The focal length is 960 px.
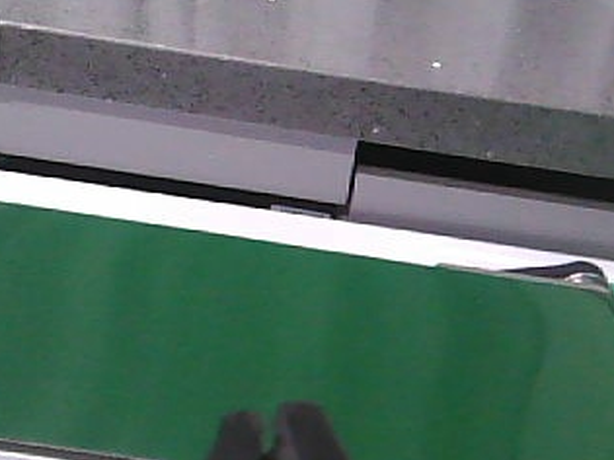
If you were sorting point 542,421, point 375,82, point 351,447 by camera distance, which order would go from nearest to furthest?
point 351,447, point 542,421, point 375,82

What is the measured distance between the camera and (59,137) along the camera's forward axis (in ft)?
1.95

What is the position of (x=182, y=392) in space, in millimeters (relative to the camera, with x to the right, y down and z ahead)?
(-41, 53, 311)

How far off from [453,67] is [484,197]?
85mm

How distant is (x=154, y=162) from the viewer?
1.969 ft

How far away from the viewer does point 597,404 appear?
1.130 ft

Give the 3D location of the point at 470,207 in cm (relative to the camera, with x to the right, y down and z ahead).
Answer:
(10.3, -1.4, 61.2)

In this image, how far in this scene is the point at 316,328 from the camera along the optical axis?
1.176 ft

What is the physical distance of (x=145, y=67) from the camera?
1.845ft

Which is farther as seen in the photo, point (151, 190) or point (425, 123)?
point (151, 190)

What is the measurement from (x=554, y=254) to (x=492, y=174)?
65 mm

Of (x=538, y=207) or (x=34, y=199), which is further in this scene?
(x=538, y=207)

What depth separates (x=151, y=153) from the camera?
59.7cm

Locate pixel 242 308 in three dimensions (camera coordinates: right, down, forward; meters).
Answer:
(-0.024, 0.030, 0.363)

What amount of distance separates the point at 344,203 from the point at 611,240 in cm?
17.0

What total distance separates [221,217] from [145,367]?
0.27 metres

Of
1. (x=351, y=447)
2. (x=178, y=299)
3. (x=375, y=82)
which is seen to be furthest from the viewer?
(x=375, y=82)

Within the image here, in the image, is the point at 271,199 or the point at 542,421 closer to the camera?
the point at 542,421

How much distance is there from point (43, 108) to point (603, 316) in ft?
1.16

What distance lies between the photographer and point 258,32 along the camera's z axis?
2.025ft

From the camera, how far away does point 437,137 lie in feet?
1.89

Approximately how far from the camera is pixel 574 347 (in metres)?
0.38

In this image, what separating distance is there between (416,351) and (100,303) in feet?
0.39
